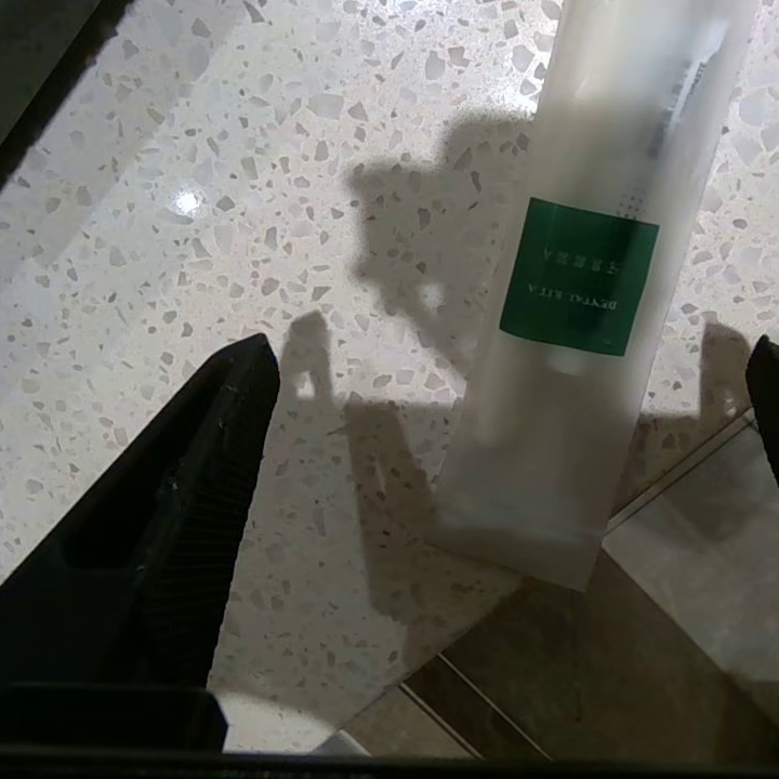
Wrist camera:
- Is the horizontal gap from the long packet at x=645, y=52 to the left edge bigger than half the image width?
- yes
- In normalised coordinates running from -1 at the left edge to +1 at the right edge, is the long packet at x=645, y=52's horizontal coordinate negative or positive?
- positive
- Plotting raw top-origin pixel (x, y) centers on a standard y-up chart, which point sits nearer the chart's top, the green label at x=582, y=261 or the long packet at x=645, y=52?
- the green label
